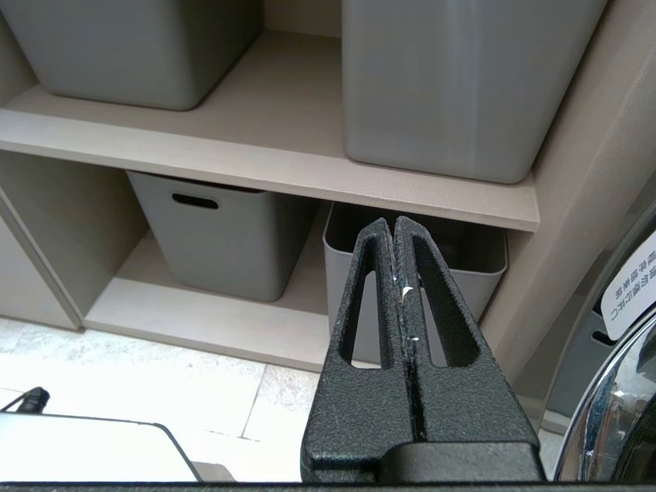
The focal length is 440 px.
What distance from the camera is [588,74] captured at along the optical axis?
0.405 m

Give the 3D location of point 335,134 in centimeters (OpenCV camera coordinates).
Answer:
(1.2, -15.4, 60.7)

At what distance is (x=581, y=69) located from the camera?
0.423 m

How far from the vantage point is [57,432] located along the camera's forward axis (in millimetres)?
505

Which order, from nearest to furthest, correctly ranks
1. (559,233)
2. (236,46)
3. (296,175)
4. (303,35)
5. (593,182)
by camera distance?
(593,182), (559,233), (296,175), (236,46), (303,35)

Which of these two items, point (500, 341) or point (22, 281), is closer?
point (500, 341)

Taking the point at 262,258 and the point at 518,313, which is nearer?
the point at 518,313

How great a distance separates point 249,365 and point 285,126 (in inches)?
18.11

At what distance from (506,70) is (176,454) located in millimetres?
539

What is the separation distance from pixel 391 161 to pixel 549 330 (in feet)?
1.000

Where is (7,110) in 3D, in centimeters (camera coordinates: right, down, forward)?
(-43.3, -18.4, 61.8)

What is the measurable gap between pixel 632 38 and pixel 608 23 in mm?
55

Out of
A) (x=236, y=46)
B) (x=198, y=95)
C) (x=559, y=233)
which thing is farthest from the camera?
(x=236, y=46)

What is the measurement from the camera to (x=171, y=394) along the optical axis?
804mm

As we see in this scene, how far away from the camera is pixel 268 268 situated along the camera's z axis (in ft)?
2.711

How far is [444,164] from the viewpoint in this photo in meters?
0.527

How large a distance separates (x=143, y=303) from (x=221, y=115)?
45.3 centimetres

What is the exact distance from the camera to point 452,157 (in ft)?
1.698

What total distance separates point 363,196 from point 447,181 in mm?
108

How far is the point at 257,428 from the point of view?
0.765m

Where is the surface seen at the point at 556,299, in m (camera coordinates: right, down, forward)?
(0.275, 0.065, 0.511)

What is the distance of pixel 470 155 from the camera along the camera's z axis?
1.667 ft

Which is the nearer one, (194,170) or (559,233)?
(559,233)
